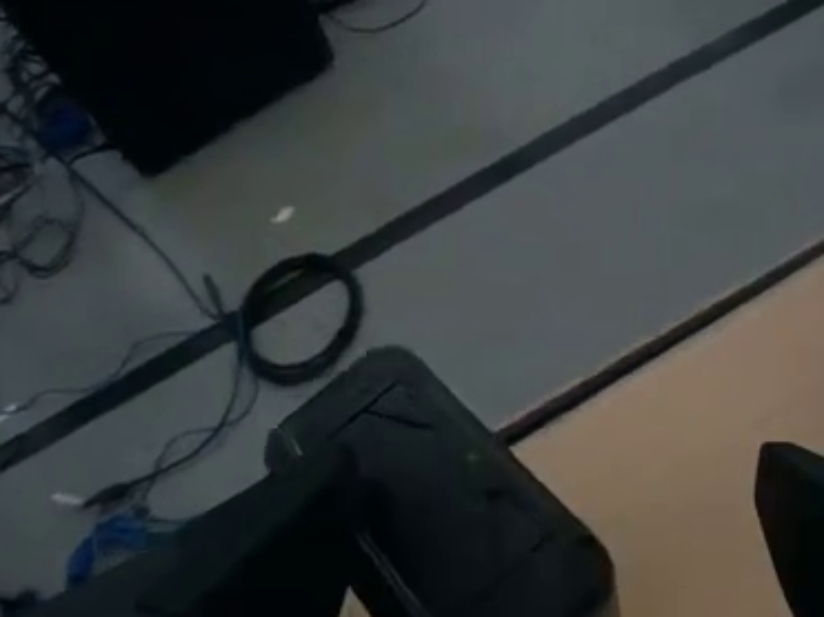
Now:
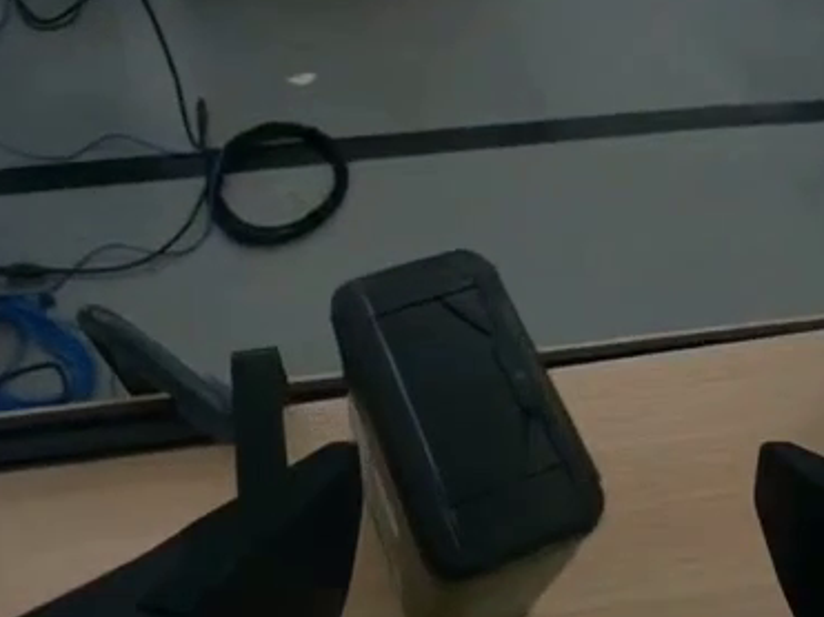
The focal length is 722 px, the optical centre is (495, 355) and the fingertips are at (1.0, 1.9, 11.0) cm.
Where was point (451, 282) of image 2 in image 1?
[373, 390]
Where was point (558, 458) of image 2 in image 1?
[541, 531]
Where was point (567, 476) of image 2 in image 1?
[556, 549]
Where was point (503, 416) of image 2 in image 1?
[467, 511]
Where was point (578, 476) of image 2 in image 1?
[567, 544]
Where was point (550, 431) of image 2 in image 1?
[522, 505]
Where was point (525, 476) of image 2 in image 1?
[506, 572]
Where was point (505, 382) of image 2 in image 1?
[460, 472]
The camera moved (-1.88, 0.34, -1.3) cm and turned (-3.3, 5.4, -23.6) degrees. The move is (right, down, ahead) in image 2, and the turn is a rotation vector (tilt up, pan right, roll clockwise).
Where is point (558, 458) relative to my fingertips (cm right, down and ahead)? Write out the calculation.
Match in image 1: (541, 531)
Lens distortion: small
Without the rotation = (541, 531) rotated by (3.3, -5.4, 23.6) degrees = (409, 479)
Parallax in x = 409 - 558 = -149 px
Pixels from centre = 409 - 495 = -86 px
Depth = (focal length * move right - pixels from centre * move ahead) / parallax = (722 * (-1.88) - (-86) * (-1.3)) / (-149) = (-1357.36 - 111.8) / (-149) = -1469.16 / (-149) = 9.9 cm
Right of the camera = (x - centre x) * depth / focal length = (558 - 495) * 9.9 / 722 = 0.9 cm
Down from the camera = (y - centre y) * depth / focal length = (458 - 355) * 9.9 / 722 = 1.4 cm
Offset = (right, down, depth) - fingertips = (0.9, 1.4, 9.9) - (1.0, 1.9, 11.0) = (-0.1, -0.5, -1.1) cm
Is that point where the fingertips would close? yes
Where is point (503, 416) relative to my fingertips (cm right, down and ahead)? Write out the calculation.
Match in image 1: (467, 511)
Lens distortion: small
Without the rotation = (467, 511) rotated by (3.3, -5.4, 23.6) degrees = (349, 433)
Parallax in x = 349 - 503 = -154 px
Pixels from centre = 349 - 495 = -146 px
Depth = (focal length * move right - pixels from centre * move ahead) / parallax = (722 * (-1.88) - (-146) * (-1.3)) / (-154) = (-1357.36 - 189.8) / (-154) = -1547.16 / (-154) = 10.0 cm
Right of the camera = (x - centre x) * depth / focal length = (503 - 495) * 10.0 / 722 = 0.1 cm
Down from the camera = (y - centre y) * depth / focal length = (416 - 355) * 10.0 / 722 = 0.8 cm
Offset = (right, down, depth) - fingertips = (0.1, 0.8, 10.0) - (1.0, 1.9, 11.0) = (-0.9, -1.1, -1.0) cm
Is that point where the fingertips would close? maybe
